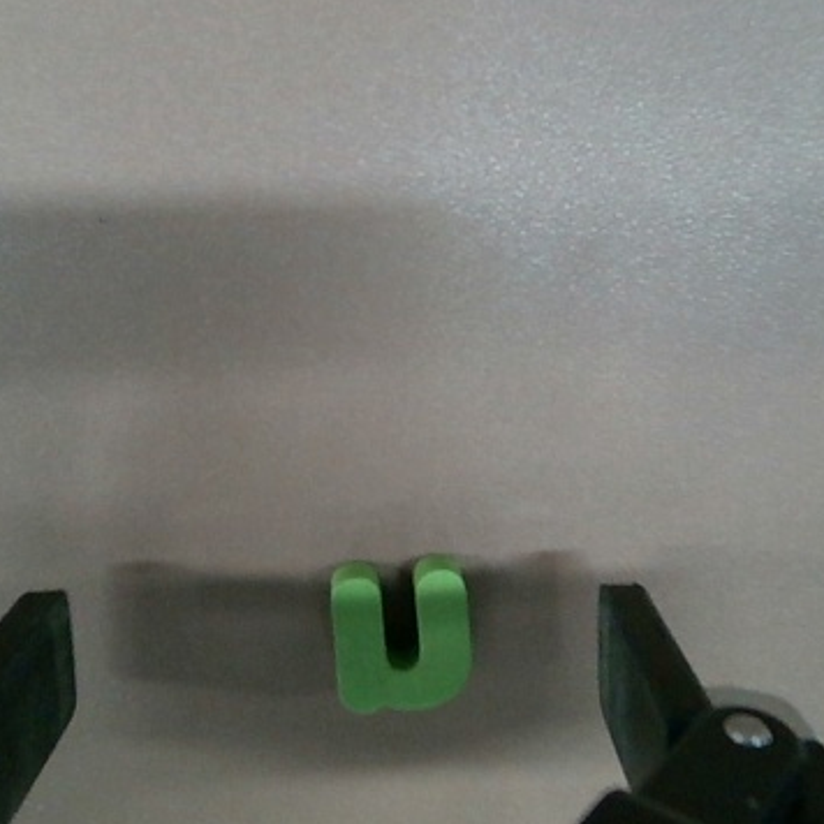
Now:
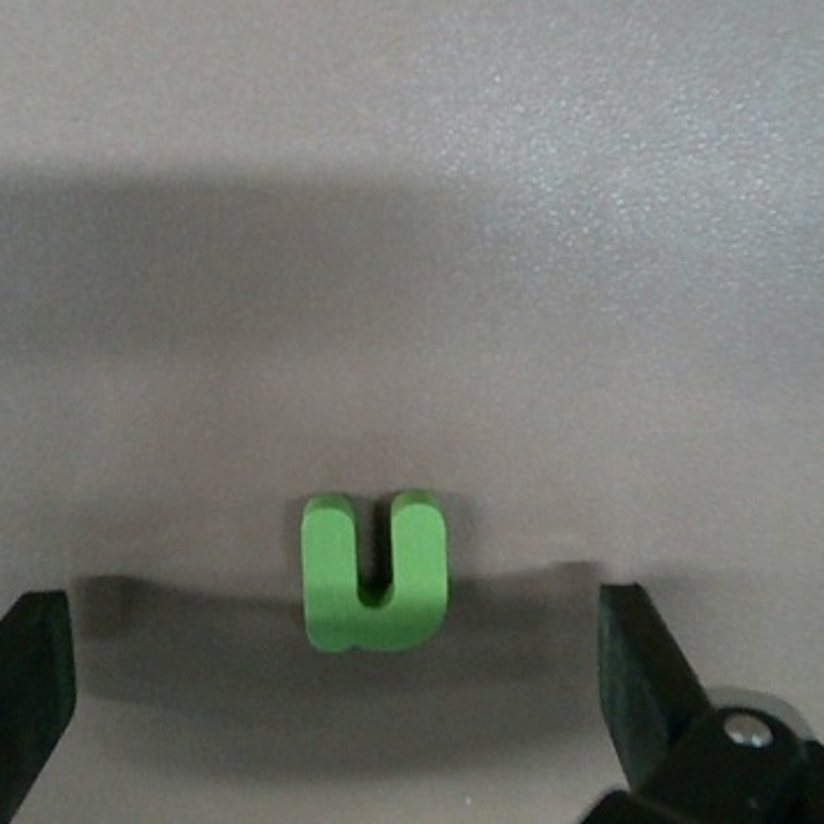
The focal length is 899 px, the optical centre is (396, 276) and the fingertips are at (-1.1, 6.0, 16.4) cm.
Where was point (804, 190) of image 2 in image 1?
[791, 185]
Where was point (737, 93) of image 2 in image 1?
[722, 96]
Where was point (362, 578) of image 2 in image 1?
[389, 639]
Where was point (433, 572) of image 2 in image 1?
[457, 632]
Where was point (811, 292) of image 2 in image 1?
[799, 283]
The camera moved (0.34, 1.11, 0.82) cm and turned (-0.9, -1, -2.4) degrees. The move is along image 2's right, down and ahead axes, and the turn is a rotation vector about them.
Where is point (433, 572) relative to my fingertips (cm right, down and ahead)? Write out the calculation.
Same point in image 1: (457, 632)
Lens distortion: small
Without the rotation = (457, 632) rotated by (0.9, 1, 2.4) degrees = (458, 619)
Disparity in y = 619 - 572 = 47 px
Pixels from centre = 619 - 276 = 343 px
Depth = (focal length × move down - pixels from centre × move ahead) / disparity = (899 × 1.11 - 343 × 0.82) / 47 = (997.89 - 281.26) / 47 = 716.63 / 47 = 15.2 cm
Right of the camera = (x - centre x) × depth / focal length = (433 - 396) × 15.2 / 899 = 0.6 cm
Down from the camera = (y - centre y) × depth / focal length = (572 - 276) × 15.2 / 899 = 5.0 cm
Offset = (right, down, depth) - fingertips = (0.6, 5.0, 15.2) - (-1.1, 6.0, 16.4) = (1.7, -1.0, -1.2) cm
Would closing now pinch that exact spot? maybe
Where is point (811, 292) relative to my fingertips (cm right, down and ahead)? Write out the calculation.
Same point in image 1: (799, 283)
Lens distortion: small
Without the rotation = (799, 283) rotated by (0.9, 1, 2.4) degrees = (818, 286)
Disparity in x = 818 - 811 = 7 px, too small to triangulate
Estimated depth ≈ 15.0 cm
Right of the camera = (x - centre x) × depth / focal length = (811 - 396) × 15.0 / 899 = 6.9 cm
Down from the camera = (y - centre y) × depth / focal length = (292 - 276) × 15.0 / 899 = 0.3 cm
Offset = (right, down, depth) - fingertips = (6.9, 0.3, 15.0) - (-1.1, 6.0, 16.4) = (8.0, -5.7, -1.4) cm
Would closing now pinch that exact spot? no
